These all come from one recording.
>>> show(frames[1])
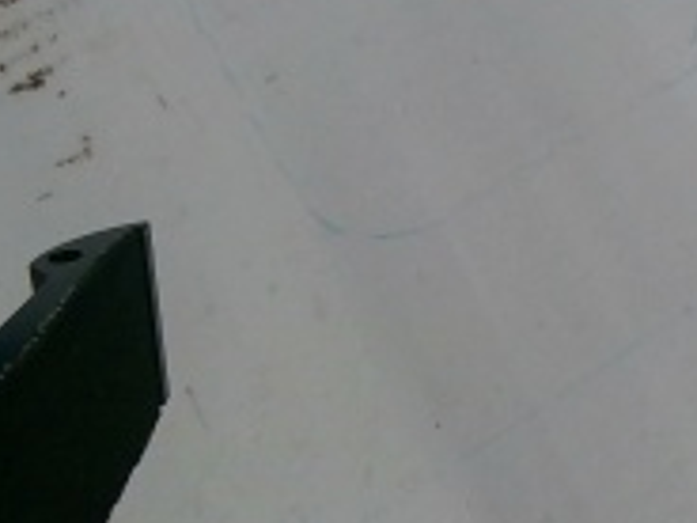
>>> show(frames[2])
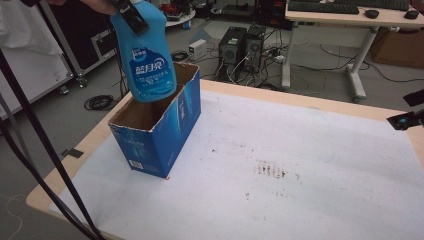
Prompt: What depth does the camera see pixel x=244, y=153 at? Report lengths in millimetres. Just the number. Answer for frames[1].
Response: 292

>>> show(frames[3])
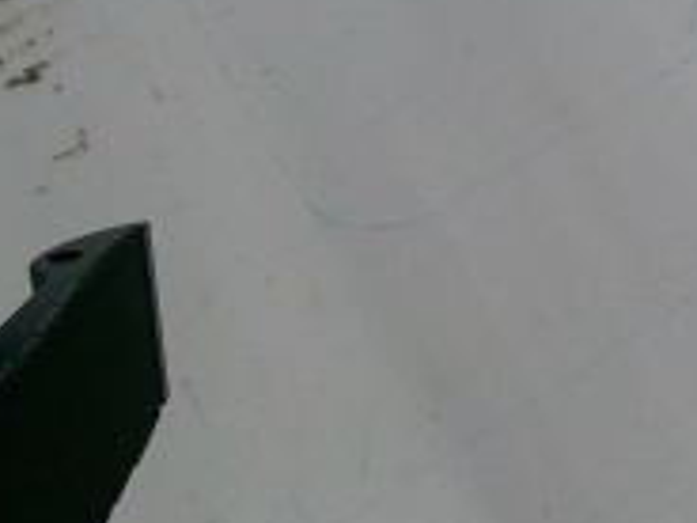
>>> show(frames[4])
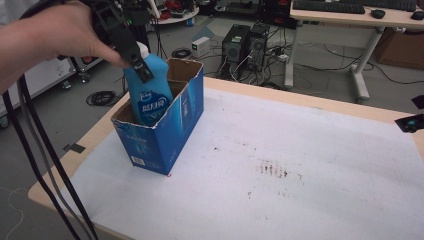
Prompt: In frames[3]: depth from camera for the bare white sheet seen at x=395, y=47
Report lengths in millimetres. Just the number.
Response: 298

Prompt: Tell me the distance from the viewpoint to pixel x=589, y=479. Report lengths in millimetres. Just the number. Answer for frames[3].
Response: 266

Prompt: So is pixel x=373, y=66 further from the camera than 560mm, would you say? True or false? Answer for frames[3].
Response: false

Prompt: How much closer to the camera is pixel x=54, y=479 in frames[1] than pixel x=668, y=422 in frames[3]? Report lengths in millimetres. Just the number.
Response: 191

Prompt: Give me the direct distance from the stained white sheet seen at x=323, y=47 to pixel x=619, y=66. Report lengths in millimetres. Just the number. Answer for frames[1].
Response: 110

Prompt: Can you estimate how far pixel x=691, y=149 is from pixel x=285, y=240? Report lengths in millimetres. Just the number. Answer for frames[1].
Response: 149

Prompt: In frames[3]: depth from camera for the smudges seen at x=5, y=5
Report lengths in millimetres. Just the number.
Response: 305

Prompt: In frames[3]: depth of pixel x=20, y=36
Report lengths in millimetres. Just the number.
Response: 302

